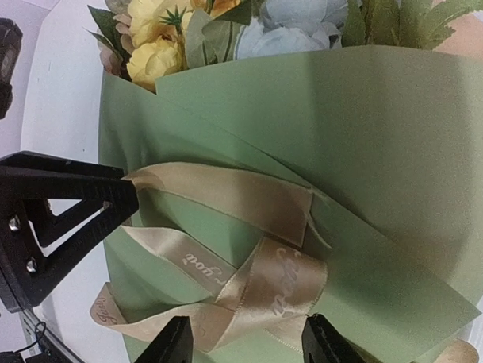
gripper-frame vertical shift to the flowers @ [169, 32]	Up by 11.4 cm.
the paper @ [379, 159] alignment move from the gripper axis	Right by 3.8 cm / up by 6.2 cm.
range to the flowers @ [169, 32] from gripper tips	18.8 cm.
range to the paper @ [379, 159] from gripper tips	7.4 cm.
